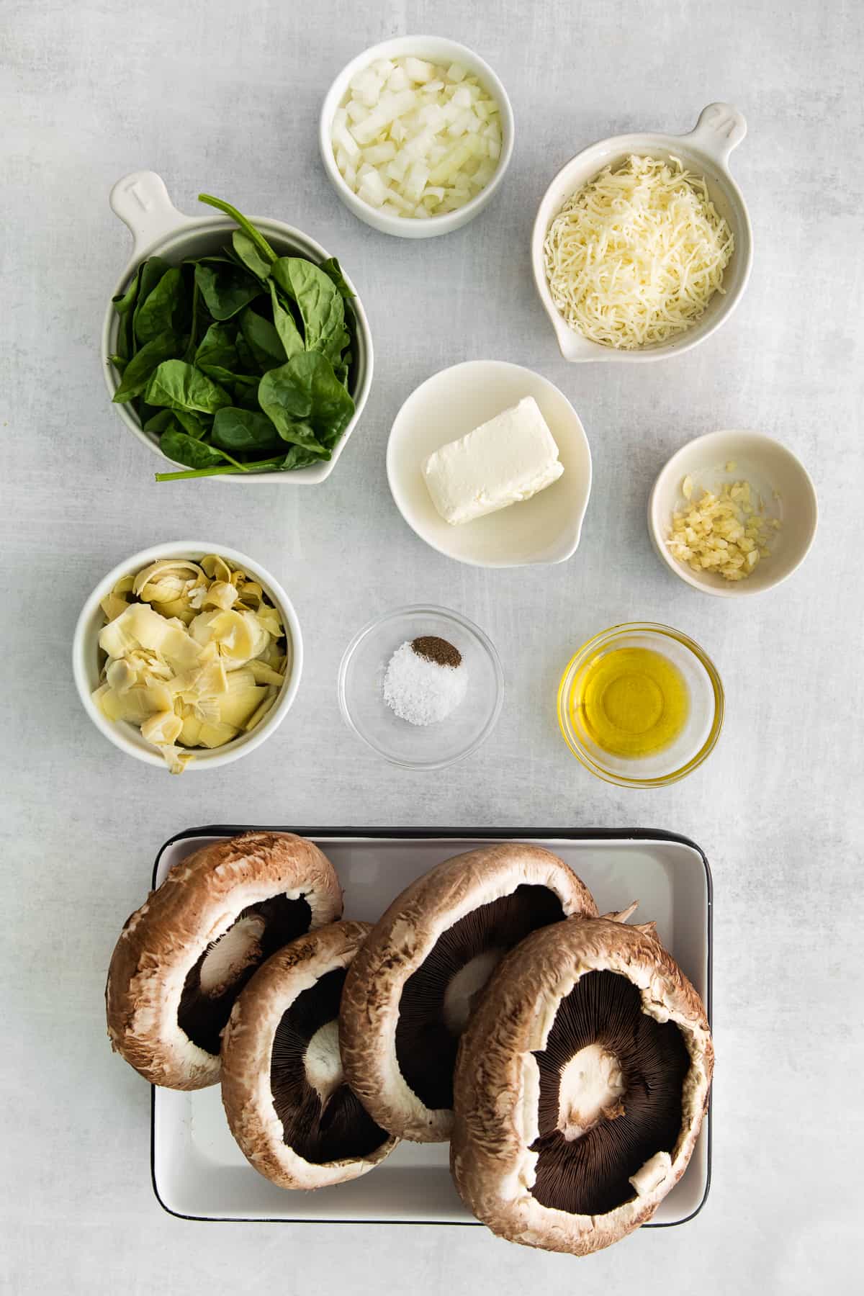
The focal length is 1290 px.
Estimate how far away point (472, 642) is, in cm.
60.9
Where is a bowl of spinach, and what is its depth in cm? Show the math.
Pixel: (232, 343)
Opposite edges: (126, 176), (322, 479)
Size in the image = √((322 - 126)² + (479 - 176)²) = 361 px
Actual size ≈ 15.3 cm
Distance from the camera = focal length · actual size / size in the image = 1290 · 15.3 / 361 = 54.7 cm
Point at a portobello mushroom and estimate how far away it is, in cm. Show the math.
Pixel: (580, 1086)
Opposite edges: (539, 1244), (622, 915)
Size in the image = √((622 - 539)² + (1244 - 915)²) = 339 px
Actual size ≈ 13.5 cm
Distance from the camera = focal length · actual size / size in the image = 1290 · 13.5 / 339 = 51.4 cm
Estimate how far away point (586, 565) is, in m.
0.608
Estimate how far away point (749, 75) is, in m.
0.611
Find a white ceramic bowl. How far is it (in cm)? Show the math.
Pixel: (199, 241)
Opposite edges: (123, 176), (338, 456)
Size in the image = √((338 - 123)² + (456 - 176)²) = 353 px
Actual size ≈ 15.0 cm
Distance from the camera = focal length · actual size / size in the image = 1290 · 15.0 / 353 = 54.8 cm
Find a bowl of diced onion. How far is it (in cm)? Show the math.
Pixel: (416, 135)
Opposite edges: (403, 236), (429, 37)
Size in the image = √((429 - 403)² + (236 - 37)²) = 201 px
Actual size ≈ 9.0 cm
Distance from the camera = focal length · actual size / size in the image = 1290 · 9.0 / 201 = 57.8 cm
